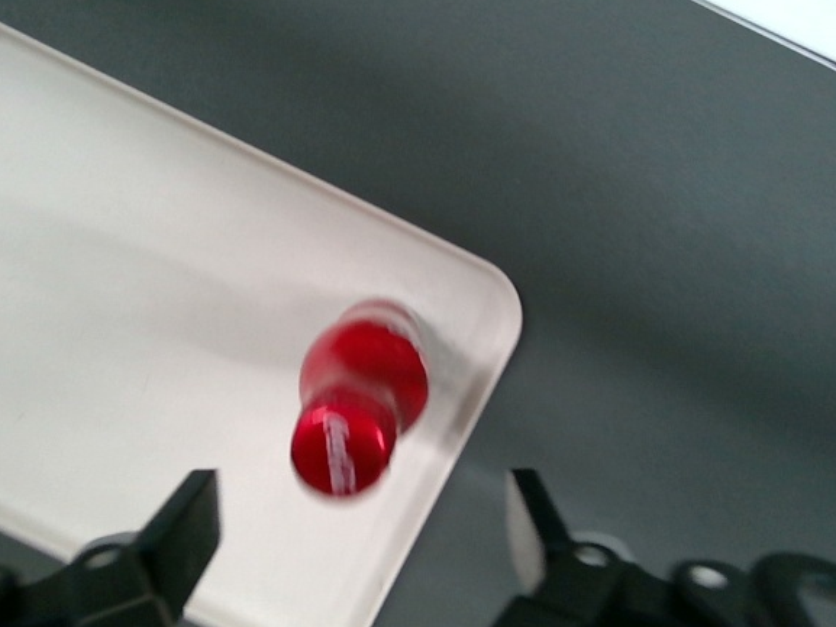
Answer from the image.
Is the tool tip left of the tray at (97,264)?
nope
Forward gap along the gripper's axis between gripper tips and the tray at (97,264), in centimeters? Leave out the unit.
17.9
